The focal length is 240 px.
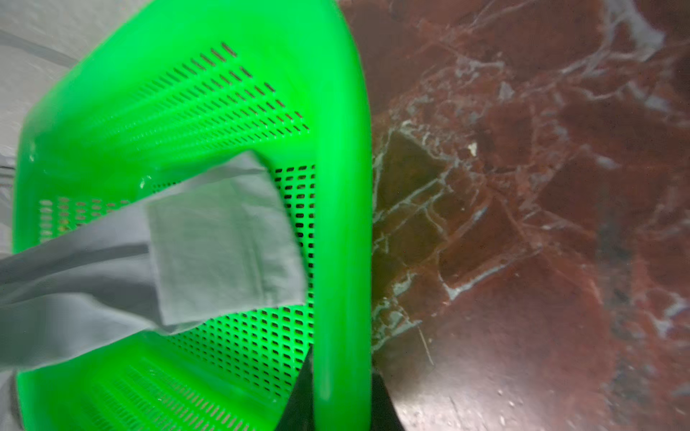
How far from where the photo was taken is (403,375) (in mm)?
147

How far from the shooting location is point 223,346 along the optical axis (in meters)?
0.198

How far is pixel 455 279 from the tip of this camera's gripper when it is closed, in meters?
0.080

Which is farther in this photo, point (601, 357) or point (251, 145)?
point (251, 145)

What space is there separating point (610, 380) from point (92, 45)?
561 millimetres

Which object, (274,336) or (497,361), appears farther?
(274,336)

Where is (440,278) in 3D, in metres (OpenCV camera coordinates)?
(0.060, 0.033, 0.139)

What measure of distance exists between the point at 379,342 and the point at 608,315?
10.9 centimetres

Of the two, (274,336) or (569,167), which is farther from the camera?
(274,336)

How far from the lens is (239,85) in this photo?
12.5cm

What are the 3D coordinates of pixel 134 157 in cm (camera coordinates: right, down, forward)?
(-18.1, -5.1, 21.9)

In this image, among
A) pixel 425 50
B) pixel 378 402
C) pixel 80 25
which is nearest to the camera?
pixel 378 402

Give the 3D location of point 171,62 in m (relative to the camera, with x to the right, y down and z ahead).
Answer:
(-0.079, -0.070, 0.117)

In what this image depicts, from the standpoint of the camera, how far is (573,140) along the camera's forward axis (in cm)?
11.2

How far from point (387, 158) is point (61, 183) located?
0.934 ft

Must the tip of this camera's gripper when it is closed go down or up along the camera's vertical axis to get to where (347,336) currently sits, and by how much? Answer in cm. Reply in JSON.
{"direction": "up", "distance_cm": 2.3}

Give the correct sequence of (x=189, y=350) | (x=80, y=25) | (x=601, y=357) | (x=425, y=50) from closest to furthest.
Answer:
(x=601, y=357), (x=425, y=50), (x=189, y=350), (x=80, y=25)

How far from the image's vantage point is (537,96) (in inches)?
4.66

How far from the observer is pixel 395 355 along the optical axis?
0.150 m

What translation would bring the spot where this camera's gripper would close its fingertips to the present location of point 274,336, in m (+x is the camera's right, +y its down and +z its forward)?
(-0.044, 0.030, 0.081)

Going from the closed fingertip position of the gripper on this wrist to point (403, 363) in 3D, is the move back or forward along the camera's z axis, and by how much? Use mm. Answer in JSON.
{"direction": "forward", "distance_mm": 53}

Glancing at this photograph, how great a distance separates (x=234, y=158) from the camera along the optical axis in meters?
0.178

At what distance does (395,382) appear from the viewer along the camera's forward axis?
149mm

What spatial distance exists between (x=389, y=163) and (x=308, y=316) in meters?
0.108

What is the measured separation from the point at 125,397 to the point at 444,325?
25.0 cm

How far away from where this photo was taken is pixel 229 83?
125mm

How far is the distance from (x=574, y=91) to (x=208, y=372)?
29.5 cm
